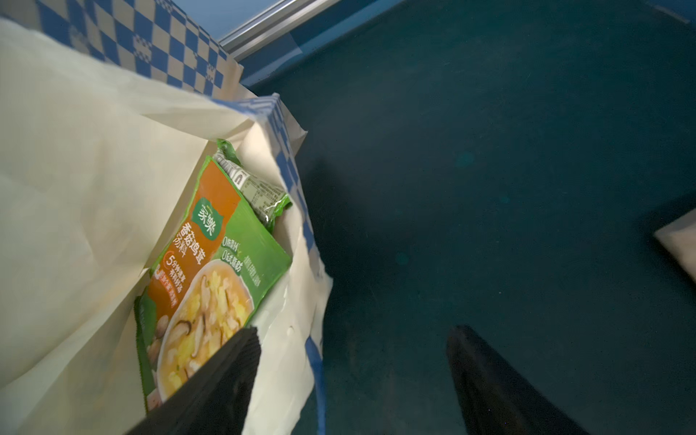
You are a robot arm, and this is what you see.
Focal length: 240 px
Q1. how much distance between gripper fingers and the cream checkered paper bag at <88, 227>
(Unit: cm)
A1. ~21.8 centimeters

